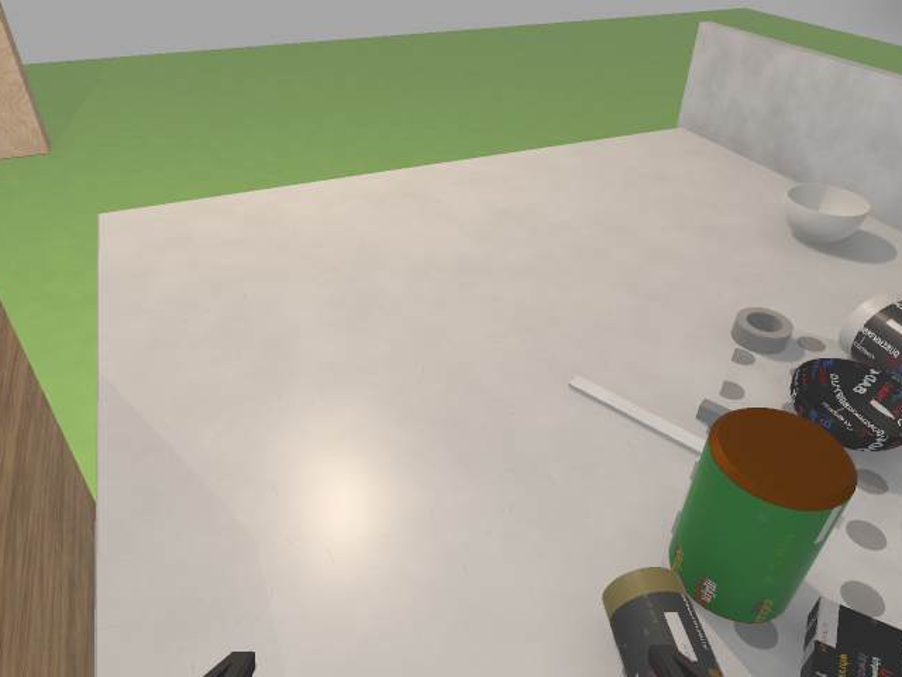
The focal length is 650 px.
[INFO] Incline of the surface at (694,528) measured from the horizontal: 90 deg
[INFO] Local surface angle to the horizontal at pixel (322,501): 0 deg
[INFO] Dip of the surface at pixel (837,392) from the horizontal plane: 42 deg
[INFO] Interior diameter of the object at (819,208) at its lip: 3.4 inches
